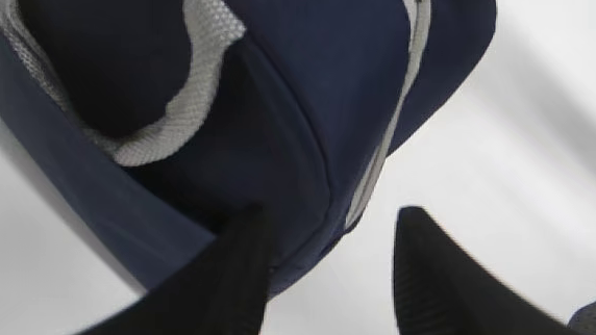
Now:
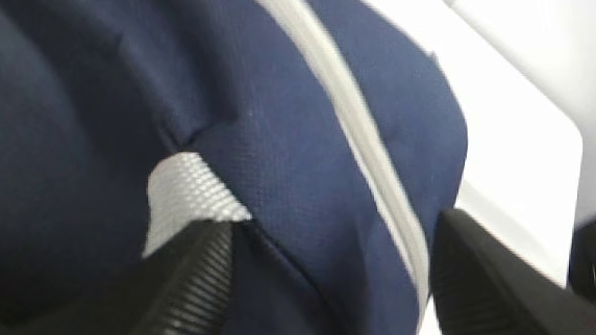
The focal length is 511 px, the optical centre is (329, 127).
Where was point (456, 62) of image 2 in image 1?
out of view
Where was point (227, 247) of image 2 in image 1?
on the gripper
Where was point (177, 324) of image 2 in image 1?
on the gripper
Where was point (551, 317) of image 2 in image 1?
on the gripper
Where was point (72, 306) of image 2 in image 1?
on the gripper
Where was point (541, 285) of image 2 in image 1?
on the gripper
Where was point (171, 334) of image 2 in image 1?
on the gripper
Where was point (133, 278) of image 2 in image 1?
on the gripper
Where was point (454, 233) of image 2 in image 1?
on the gripper
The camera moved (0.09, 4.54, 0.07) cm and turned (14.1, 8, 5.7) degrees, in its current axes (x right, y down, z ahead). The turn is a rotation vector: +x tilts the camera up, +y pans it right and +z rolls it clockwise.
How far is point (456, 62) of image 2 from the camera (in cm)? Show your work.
Same point in image 1: out of view, so can't triangulate
Estimated depth: about 65.5 cm
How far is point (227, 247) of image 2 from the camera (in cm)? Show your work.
Same point in image 1: it moves with the camera, so can't triangulate
Estimated depth: about 10.8 cm
